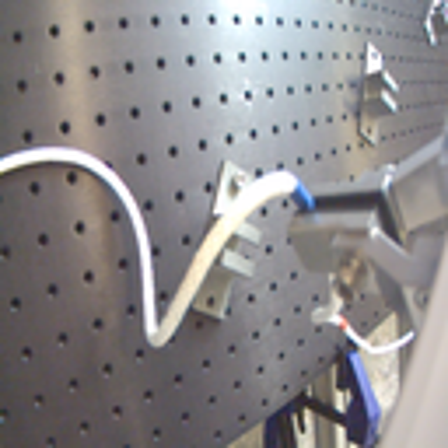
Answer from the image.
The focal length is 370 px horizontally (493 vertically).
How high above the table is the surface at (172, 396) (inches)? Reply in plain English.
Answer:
Its height is 0.0 inches.
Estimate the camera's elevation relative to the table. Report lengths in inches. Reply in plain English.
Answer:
It's 9.3 inches up.
